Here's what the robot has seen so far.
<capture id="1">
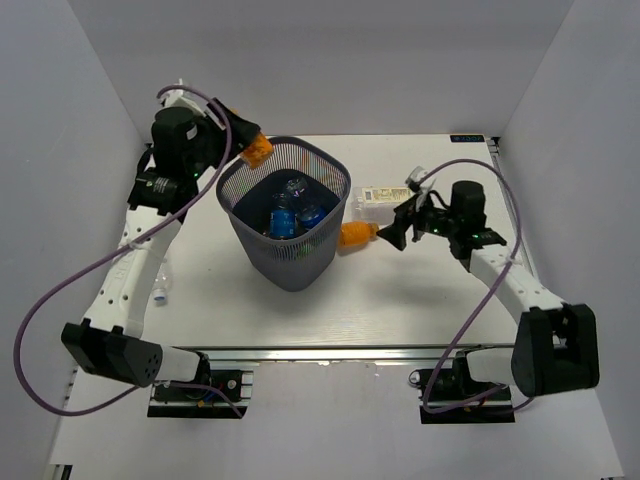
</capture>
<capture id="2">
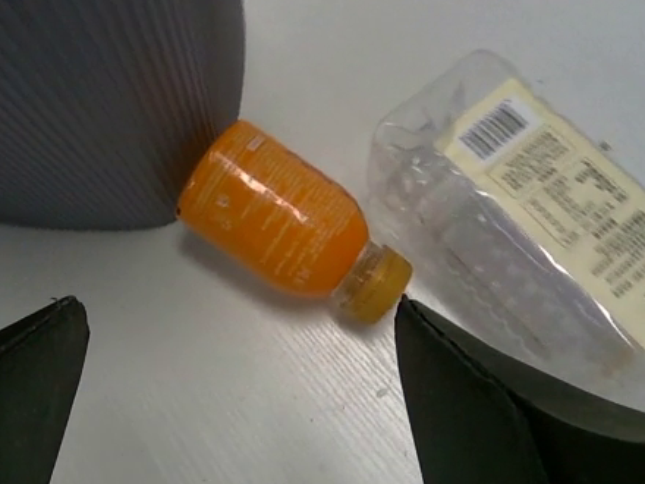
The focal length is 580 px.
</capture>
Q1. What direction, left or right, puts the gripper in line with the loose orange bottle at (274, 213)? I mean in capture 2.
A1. right

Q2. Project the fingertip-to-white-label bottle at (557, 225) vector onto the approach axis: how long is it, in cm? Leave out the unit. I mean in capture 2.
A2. 7.7

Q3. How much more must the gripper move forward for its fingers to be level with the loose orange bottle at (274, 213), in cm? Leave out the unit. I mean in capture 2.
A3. 10.0

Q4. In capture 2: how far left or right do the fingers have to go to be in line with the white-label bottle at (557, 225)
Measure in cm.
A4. right by 12.8

